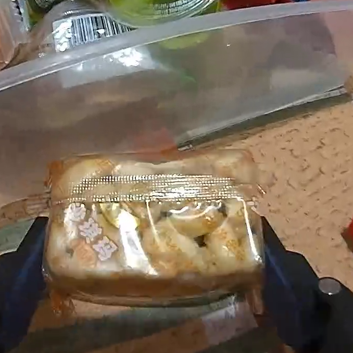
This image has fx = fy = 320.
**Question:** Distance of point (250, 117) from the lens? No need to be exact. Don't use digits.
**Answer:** Six inches

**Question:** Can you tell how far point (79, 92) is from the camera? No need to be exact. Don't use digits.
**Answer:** Four inches

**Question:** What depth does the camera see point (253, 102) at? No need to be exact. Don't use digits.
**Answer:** Six inches

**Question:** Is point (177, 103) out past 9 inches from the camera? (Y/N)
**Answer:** N

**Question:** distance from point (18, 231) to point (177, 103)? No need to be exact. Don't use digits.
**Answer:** Three inches

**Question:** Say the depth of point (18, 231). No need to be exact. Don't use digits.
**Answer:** Five inches

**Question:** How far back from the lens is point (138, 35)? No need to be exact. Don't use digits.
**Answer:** Three inches

